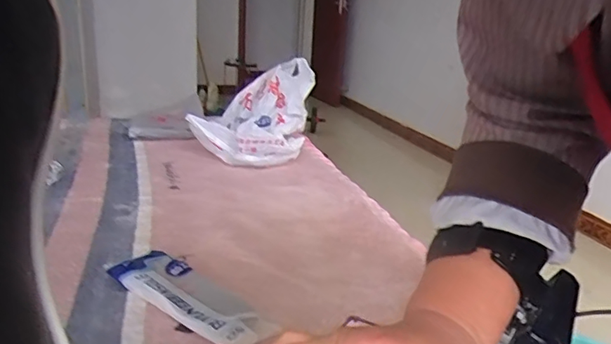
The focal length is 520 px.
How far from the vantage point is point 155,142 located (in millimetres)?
1709

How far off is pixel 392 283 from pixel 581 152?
0.567 meters

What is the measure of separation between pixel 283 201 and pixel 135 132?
2.824 ft

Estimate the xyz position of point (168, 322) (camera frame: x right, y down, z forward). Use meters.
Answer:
(-0.193, 0.213, 0.729)

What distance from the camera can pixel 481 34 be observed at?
356mm

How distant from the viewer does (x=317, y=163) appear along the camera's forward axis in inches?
62.22

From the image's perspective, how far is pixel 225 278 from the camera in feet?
2.713

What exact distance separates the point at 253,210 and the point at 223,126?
467 millimetres

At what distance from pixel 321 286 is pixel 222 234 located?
282 millimetres

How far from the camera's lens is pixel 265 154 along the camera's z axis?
149.2cm

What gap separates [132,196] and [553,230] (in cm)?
107.8

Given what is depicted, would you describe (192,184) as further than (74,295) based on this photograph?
Yes

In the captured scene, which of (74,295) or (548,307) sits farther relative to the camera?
(74,295)

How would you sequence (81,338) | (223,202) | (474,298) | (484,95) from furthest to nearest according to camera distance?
(223,202) → (81,338) → (484,95) → (474,298)

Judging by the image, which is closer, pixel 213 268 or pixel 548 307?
pixel 548 307

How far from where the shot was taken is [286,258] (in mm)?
913

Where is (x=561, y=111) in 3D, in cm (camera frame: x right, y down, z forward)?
(16.4, -3.9, 33.1)

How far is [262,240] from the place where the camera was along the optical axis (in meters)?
0.990

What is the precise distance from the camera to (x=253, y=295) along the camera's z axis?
77.2 cm

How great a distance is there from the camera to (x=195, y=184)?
1327mm

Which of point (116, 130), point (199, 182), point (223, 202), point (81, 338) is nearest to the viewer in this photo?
point (81, 338)

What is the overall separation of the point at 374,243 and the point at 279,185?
379mm

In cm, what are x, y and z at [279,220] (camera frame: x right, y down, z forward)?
(-5.5, 10.4, 110.2)
